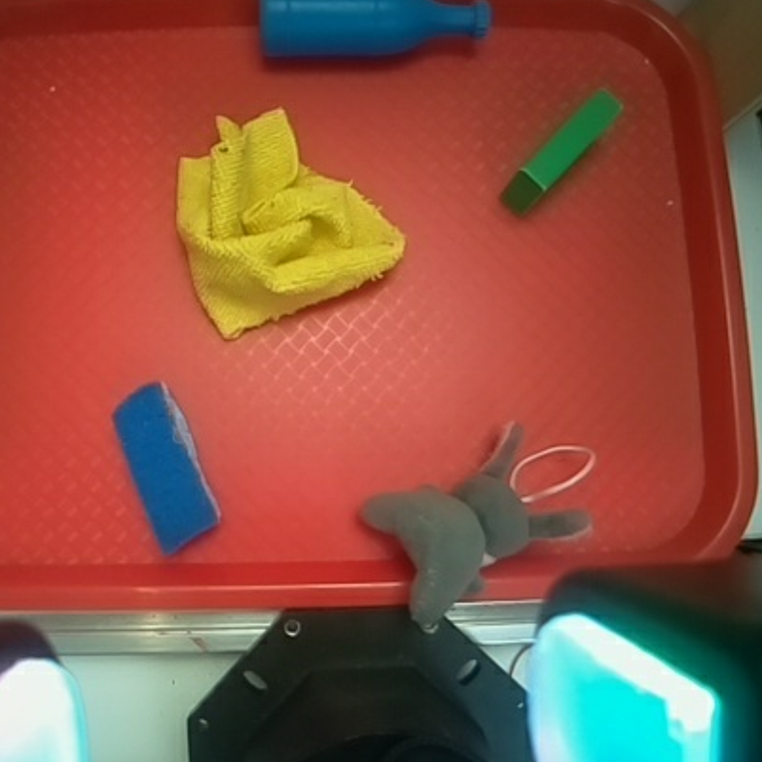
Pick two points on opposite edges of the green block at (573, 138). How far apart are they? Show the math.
Physical size ≈ 6.9 cm
Opposite edges: (509, 208), (613, 97)
Size in the image = √((613 − 509)² + (208 − 97)²) = 152 px
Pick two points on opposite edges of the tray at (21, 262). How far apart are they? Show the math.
Physical size ≈ 26.0 cm
Opposite edges: (306, 65), (312, 605)
Size in the image = √((312 − 306)² + (605 − 65)²) = 540 px
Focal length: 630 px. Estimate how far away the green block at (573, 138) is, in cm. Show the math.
Depth = focal length × physical size / size in the image = 630 × 6.9 / 152 = 28.6 cm
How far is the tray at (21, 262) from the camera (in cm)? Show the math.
Depth = focal length × physical size / size in the image = 630 × 26.0 / 540 = 30.3 cm
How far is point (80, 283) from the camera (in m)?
0.29
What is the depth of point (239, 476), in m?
0.29
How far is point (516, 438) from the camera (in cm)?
27.2
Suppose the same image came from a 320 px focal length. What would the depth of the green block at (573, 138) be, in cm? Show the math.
Depth = focal length × physical size / size in the image = 320 × 6.9 / 152 = 14.5 cm
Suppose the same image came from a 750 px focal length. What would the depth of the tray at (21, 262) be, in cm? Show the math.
Depth = focal length × physical size / size in the image = 750 × 26.0 / 540 = 36.1 cm
